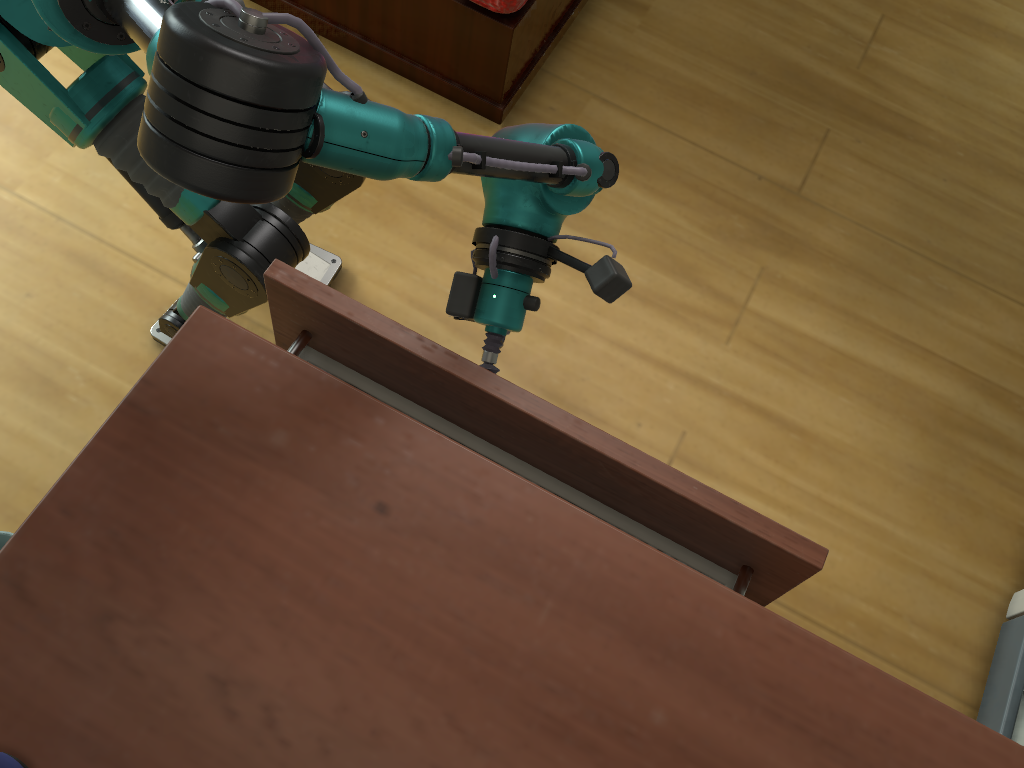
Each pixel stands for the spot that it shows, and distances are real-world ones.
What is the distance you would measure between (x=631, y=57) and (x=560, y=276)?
0.566 meters

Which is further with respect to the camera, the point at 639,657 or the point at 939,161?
the point at 939,161

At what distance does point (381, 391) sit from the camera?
81.9cm

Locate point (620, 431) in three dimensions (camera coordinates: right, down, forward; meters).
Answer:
(0.182, 0.080, 1.646)

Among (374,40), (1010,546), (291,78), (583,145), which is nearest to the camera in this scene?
(291,78)

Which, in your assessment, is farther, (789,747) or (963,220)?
(963,220)

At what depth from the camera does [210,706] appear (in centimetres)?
59.5

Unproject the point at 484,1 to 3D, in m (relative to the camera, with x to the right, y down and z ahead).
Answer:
(-0.047, -0.654, 1.679)

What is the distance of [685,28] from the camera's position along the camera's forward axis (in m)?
2.078

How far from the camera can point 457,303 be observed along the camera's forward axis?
2.565 ft

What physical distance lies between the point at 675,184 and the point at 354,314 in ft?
4.144

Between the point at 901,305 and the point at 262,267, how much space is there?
3.989 feet

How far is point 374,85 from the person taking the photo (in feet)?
6.237

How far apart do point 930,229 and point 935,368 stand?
12.33 inches

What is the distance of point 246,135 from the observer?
0.538m

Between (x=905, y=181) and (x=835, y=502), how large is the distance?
73.3 cm

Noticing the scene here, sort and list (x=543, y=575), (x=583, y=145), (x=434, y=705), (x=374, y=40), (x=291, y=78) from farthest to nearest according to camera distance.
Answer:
1. (x=374, y=40)
2. (x=583, y=145)
3. (x=543, y=575)
4. (x=434, y=705)
5. (x=291, y=78)

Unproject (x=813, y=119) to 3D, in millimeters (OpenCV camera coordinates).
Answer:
(618, -542, 2013)

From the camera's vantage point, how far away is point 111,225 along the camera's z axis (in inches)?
66.57

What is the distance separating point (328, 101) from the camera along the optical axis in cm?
57.7

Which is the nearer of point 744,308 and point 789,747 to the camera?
point 789,747

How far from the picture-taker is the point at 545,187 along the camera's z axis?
74.1 centimetres

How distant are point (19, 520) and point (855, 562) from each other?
1300mm
